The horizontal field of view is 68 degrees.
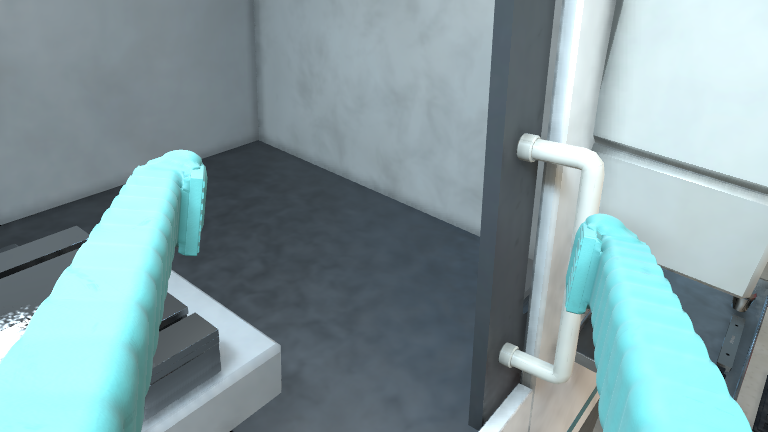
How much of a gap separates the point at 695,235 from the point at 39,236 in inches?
59.86

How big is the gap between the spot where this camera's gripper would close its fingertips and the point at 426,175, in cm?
142.0

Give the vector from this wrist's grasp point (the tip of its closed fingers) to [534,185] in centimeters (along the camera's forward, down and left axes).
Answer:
(41.9, -4.4, -18.8)

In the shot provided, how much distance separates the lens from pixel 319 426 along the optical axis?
1042 mm

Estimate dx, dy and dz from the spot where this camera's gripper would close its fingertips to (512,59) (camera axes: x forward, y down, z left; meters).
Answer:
(0.282, -0.166, -0.129)

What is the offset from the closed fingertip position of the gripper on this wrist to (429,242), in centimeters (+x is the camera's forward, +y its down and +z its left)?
(131.4, 7.0, -12.6)

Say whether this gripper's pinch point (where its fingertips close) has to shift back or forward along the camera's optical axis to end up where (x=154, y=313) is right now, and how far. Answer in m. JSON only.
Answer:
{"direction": "back", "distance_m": 0.164}

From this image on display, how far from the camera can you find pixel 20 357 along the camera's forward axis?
3.82 inches

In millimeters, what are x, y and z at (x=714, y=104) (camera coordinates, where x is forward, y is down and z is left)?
(660, -129, -383)

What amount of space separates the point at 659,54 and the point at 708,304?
54.0 cm

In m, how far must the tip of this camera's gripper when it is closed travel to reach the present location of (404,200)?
1.50

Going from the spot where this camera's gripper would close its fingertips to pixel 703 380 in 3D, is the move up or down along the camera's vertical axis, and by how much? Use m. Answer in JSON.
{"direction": "down", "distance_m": 0.033}

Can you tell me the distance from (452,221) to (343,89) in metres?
0.54

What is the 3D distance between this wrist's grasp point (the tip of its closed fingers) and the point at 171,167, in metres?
0.11

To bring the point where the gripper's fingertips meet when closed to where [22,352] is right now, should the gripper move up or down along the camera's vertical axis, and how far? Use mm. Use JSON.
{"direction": "down", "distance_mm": 19}

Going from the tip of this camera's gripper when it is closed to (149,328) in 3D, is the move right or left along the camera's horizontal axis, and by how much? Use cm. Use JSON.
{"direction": "left", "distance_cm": 5.9}

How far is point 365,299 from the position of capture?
4.503 feet

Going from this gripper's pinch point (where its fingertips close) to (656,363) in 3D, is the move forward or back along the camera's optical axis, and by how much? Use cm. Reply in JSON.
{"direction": "back", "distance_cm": 16.7}

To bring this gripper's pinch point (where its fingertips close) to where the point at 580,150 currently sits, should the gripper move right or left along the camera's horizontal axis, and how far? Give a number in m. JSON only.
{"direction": "right", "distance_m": 0.208}

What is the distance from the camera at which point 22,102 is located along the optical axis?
4.810 ft
